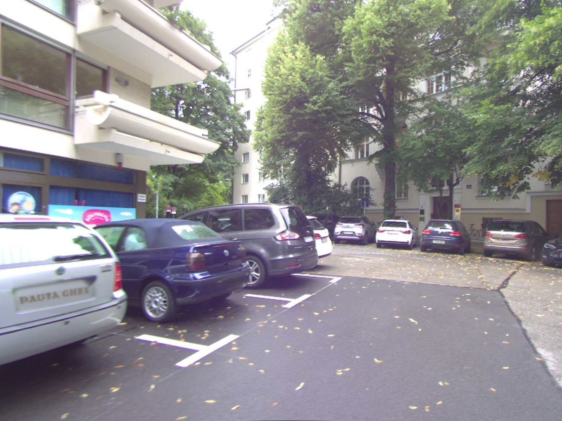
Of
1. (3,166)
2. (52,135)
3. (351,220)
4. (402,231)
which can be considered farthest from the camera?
(351,220)

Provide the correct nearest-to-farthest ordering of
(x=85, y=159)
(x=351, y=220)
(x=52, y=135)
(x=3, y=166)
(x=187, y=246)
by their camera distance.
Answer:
(x=187, y=246)
(x=3, y=166)
(x=52, y=135)
(x=85, y=159)
(x=351, y=220)

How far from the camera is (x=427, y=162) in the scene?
57.7ft

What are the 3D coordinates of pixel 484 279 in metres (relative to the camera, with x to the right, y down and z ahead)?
(4.78, 1.57, 7.98)

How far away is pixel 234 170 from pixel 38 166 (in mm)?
40484

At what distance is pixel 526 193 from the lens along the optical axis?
20.9m

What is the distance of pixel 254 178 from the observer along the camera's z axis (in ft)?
148

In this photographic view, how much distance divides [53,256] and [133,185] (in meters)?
8.53

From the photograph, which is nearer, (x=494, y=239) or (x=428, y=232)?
(x=494, y=239)

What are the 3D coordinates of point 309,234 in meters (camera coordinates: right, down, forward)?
(0.65, 0.52, 7.78)

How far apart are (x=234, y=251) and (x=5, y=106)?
6816 mm

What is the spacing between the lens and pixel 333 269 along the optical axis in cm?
920

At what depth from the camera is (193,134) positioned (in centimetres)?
1084

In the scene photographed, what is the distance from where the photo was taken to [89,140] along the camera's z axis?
9.02 m

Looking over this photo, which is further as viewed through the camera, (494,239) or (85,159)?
(494,239)

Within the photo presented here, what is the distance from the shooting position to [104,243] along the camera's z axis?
3.64m

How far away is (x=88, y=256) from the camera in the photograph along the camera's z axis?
334 centimetres

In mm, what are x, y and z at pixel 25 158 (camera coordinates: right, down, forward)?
(-6104, -1192, 8468)

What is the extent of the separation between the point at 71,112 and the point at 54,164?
1.36m

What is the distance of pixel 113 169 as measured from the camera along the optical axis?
10648 mm

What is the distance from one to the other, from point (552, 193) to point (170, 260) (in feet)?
75.7

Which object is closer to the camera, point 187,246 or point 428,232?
point 187,246

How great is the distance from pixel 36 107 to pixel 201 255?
22.9ft
